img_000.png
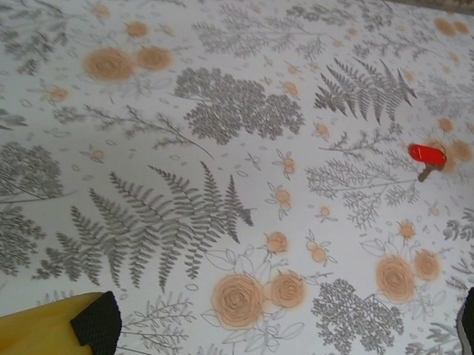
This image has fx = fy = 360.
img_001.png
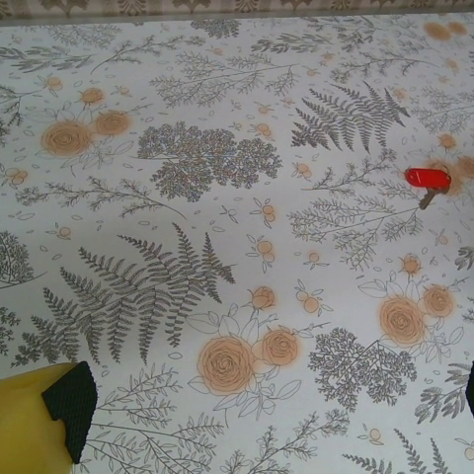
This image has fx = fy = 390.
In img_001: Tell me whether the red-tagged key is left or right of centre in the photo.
Right.
